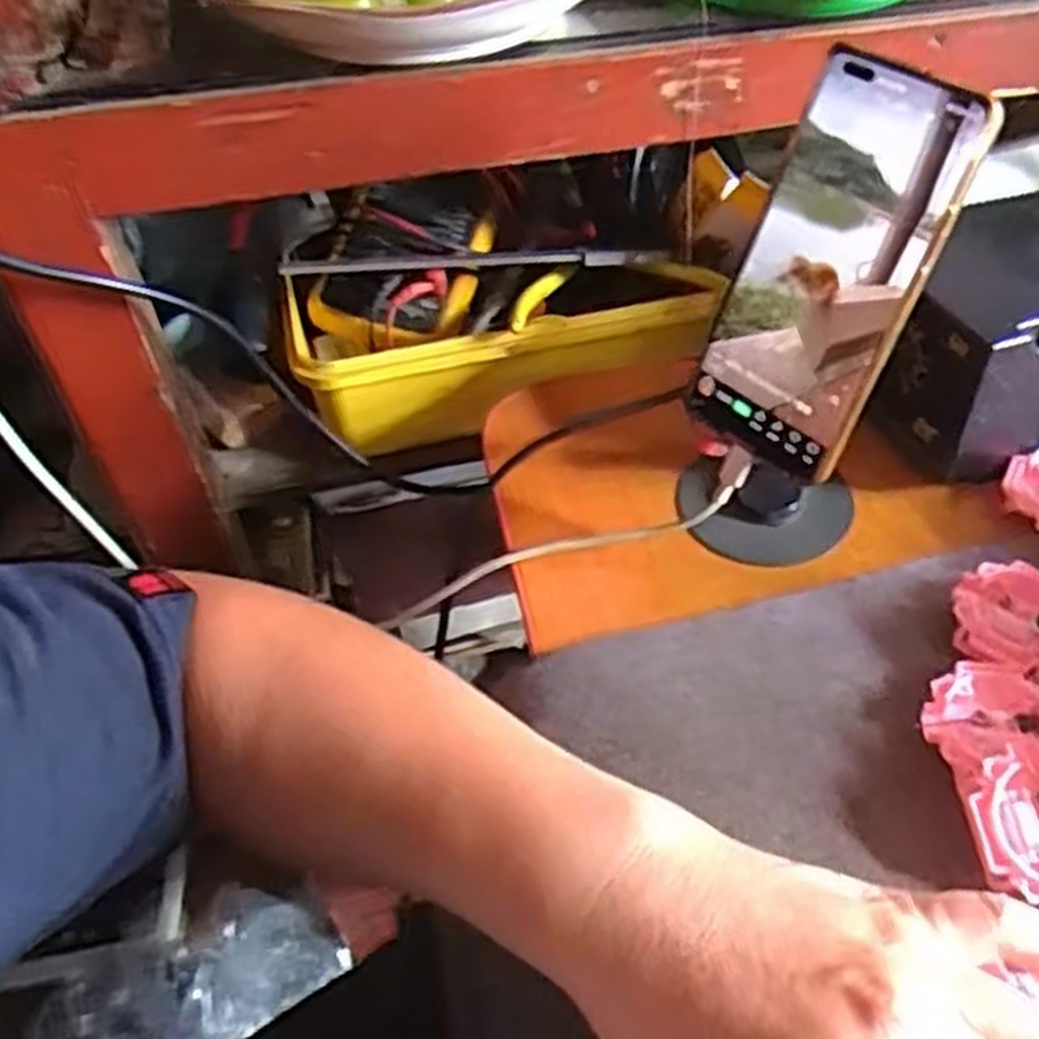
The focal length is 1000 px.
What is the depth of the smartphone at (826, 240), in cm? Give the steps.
Opposite edges: (924, 73), (743, 449)
Physical span parallel to the image plane ≈ 16.8 cm
Span in pixels = √((924 − 743)² + (449 − 73)²) = 417 px
Depth = focal length × physical span ÷ span in pixels = 1000 × 16.8 ÷ 417 = 40.3 cm
